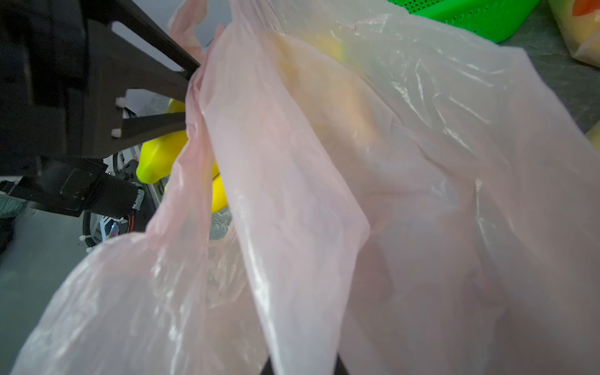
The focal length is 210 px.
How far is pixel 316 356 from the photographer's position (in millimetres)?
65

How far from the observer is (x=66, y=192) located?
28.0 centimetres

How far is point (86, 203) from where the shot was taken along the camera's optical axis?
305 mm

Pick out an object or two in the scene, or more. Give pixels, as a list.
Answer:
- banana (158,156)
- plastic bag (324,227)

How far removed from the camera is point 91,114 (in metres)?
0.084

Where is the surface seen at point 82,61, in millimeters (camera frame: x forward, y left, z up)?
(81, 85, 44)

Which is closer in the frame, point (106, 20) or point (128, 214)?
point (106, 20)

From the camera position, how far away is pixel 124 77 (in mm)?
94

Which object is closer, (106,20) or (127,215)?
(106,20)

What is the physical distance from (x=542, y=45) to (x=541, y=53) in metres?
0.013

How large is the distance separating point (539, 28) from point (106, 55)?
42.1 centimetres

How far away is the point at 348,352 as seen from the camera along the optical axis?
0.449ft

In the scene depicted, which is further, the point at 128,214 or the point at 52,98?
the point at 128,214

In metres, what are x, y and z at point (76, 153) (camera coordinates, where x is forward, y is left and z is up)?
(0.087, 0.094, 0.011)

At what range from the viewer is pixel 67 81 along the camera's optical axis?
7.8 cm

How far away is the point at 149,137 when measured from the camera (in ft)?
0.345

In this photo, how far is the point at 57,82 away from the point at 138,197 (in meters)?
0.367

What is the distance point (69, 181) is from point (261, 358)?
33.5cm
